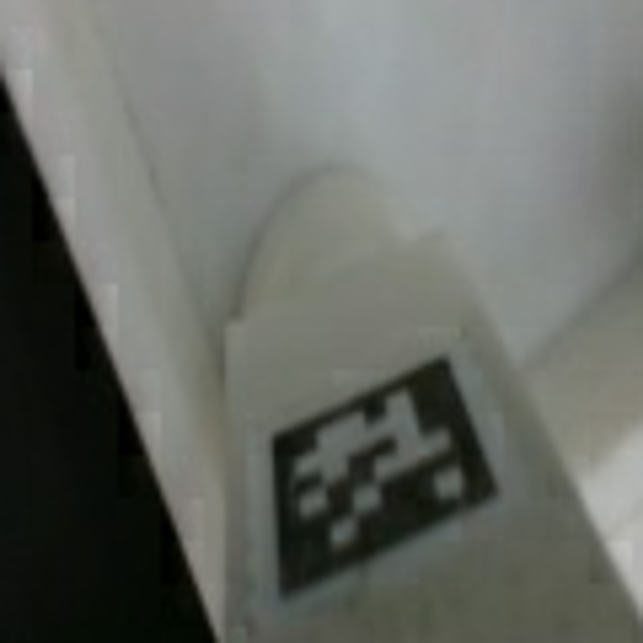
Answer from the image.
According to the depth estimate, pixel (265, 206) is 5.4 in from the camera.
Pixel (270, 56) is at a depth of 5.2 in.
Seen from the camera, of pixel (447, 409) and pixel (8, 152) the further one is pixel (8, 152).
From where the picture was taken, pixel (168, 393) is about 4.4 in away.
